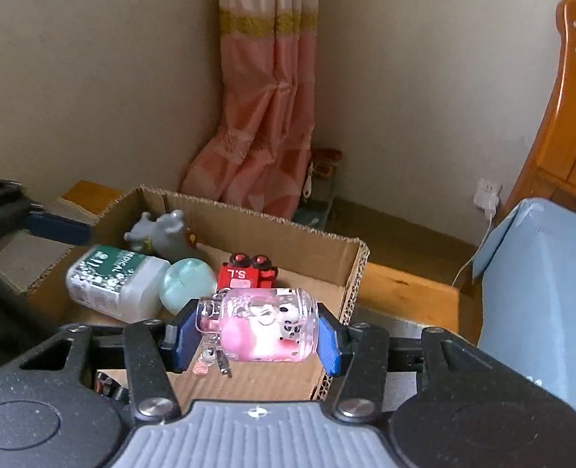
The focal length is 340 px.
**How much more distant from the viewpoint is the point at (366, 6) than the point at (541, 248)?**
193 millimeters

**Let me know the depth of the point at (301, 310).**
127 millimeters

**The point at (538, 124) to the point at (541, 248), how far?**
465 millimeters

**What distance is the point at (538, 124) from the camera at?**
819 millimeters

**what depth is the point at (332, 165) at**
1122 millimeters

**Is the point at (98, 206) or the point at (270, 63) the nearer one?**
the point at (98, 206)

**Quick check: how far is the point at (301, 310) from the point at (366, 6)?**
1012 millimeters

